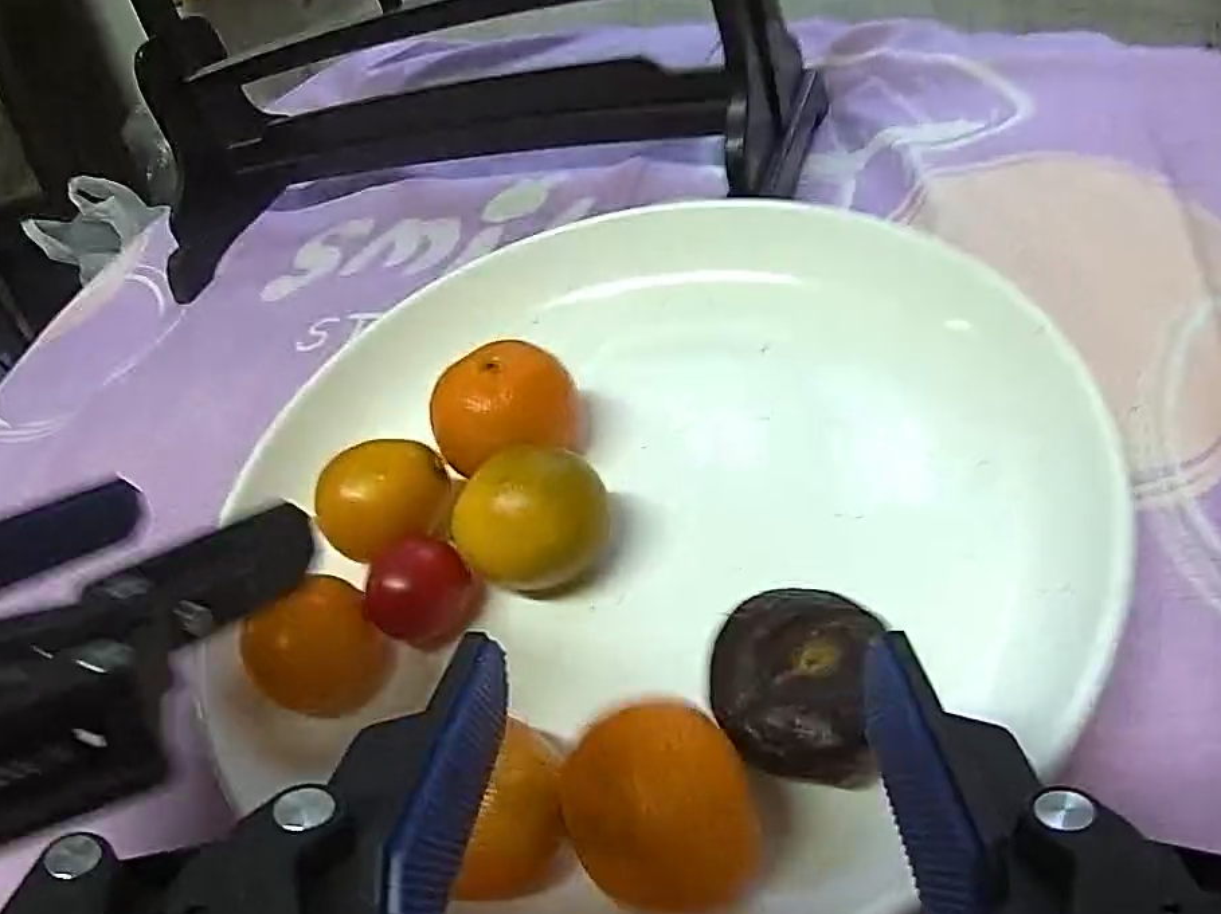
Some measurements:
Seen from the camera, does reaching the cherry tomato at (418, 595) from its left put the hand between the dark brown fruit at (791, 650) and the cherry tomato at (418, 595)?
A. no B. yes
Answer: A
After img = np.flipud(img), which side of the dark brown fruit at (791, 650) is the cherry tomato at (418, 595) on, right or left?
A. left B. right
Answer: A
